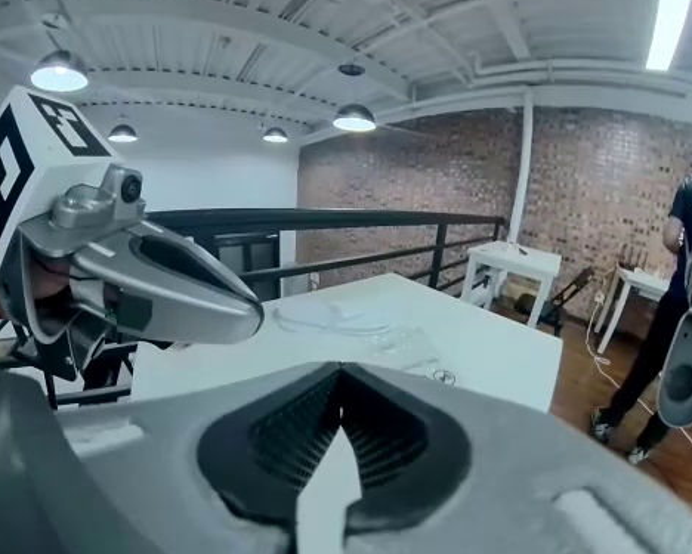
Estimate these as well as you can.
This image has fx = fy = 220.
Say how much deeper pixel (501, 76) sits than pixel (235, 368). about 1.18 metres
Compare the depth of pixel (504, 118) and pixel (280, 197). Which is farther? pixel (280, 197)
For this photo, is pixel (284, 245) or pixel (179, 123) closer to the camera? pixel (179, 123)
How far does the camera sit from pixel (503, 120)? about 2.01 metres
